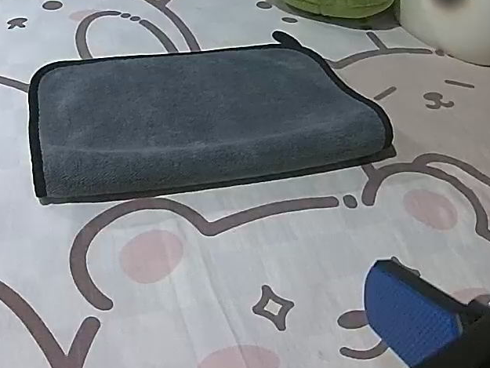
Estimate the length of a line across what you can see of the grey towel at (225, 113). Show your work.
Real size ≈ 30.2 cm
Opposite edges: (28, 139), (363, 96)
Apparent size = sqrt((363 - 28)^2 + (139 - 96)^2) = 338 px
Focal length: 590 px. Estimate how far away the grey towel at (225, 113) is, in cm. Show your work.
Depth = focal length * real size / apparent size = 590 * 30.2 / 338 = 52.7 cm
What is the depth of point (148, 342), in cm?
34.8
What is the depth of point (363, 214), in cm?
43.8
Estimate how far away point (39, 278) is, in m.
0.385
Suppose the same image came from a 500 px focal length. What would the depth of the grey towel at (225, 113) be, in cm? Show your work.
Depth = focal length * real size / apparent size = 500 * 30.2 / 338 = 44.7 cm
